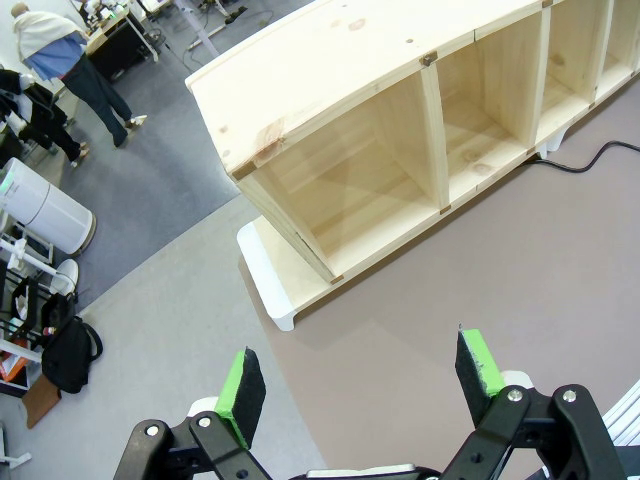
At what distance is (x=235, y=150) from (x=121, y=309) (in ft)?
6.749

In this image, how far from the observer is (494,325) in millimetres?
474

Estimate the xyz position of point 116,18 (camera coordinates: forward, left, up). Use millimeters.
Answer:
(2609, 1964, 2192)

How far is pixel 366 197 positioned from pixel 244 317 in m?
1.250

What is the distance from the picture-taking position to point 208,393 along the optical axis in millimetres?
1551

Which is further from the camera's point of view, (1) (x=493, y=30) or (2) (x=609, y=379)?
(2) (x=609, y=379)

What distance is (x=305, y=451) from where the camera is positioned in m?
1.186

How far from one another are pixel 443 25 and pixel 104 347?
228.8 centimetres

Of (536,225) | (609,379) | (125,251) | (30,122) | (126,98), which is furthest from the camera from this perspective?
(126,98)

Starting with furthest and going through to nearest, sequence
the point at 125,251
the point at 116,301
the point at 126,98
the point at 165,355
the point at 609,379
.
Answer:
the point at 126,98, the point at 125,251, the point at 116,301, the point at 165,355, the point at 609,379

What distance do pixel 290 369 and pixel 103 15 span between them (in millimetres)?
3776

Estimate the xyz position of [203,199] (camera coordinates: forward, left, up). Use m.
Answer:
(2.092, 0.700, 0.276)

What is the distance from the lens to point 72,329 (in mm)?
1847

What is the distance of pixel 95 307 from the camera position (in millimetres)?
2047

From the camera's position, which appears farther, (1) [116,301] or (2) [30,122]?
(2) [30,122]

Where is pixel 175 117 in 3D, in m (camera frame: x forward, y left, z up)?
(2.640, 1.163, 1.031)

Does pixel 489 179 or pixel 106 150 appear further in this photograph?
pixel 106 150

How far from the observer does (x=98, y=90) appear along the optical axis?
2.416 meters

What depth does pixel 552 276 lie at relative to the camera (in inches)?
18.47

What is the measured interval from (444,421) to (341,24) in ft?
1.684

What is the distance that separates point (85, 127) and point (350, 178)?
4.123 m

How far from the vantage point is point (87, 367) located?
5.873 ft

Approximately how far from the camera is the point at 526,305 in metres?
0.467
